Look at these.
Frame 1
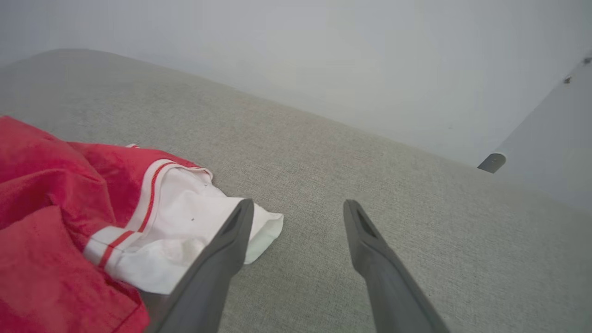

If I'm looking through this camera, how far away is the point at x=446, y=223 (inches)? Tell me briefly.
9.4 inches, roughly.

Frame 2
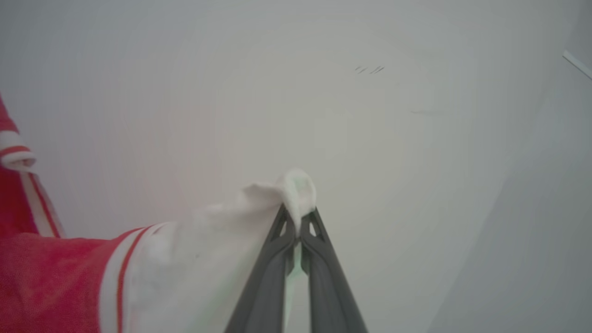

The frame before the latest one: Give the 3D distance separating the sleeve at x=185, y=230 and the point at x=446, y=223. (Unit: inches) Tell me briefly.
~9.9 inches

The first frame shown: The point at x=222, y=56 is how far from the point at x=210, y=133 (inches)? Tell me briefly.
That's roughly 12.6 inches.

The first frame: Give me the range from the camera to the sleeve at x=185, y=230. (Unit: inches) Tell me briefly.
It's roughly 6.6 inches from the lens.

